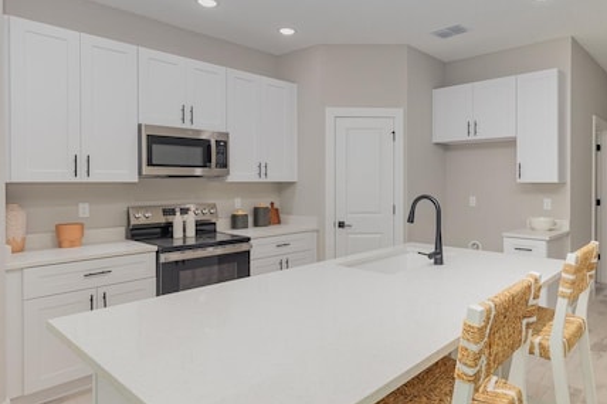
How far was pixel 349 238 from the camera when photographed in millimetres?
4378

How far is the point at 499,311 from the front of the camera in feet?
3.29

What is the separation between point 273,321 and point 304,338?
195 mm

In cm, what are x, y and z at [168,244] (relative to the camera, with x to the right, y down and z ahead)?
(-99, 31, 344)

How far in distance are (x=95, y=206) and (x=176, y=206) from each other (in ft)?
2.08

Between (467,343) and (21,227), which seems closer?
(467,343)

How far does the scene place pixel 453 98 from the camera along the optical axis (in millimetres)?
4434

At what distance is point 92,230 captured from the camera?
3.61m

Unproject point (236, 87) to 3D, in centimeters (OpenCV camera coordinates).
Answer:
(-60, -107, 409)

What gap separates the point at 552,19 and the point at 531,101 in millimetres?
757

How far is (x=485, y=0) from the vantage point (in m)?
3.12

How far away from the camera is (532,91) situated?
3832 mm

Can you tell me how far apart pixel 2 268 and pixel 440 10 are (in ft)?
11.2

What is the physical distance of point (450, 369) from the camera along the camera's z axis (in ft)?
4.63

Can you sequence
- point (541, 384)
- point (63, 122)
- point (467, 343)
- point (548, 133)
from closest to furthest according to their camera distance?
point (467, 343)
point (541, 384)
point (63, 122)
point (548, 133)

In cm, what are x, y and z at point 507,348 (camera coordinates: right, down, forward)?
(54, 39, 111)

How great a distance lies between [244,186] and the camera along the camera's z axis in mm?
4581

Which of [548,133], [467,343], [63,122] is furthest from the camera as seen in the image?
[548,133]

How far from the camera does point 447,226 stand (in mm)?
4848

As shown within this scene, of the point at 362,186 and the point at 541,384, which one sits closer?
the point at 541,384

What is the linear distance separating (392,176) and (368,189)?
28 cm

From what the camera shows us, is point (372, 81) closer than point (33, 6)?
No

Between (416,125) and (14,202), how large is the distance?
3.42 metres
